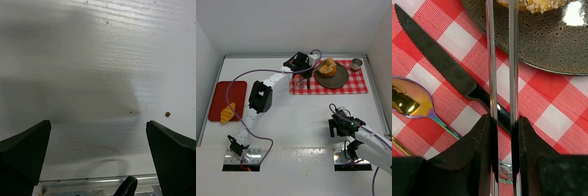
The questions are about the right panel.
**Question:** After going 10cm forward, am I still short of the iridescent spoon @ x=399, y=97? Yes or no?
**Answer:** no

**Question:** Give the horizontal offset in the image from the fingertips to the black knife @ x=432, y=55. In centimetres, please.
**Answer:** left by 7.6cm

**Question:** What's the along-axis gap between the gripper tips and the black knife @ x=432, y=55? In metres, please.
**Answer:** 0.085m

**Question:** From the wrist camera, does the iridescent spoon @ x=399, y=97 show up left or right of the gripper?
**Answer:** left

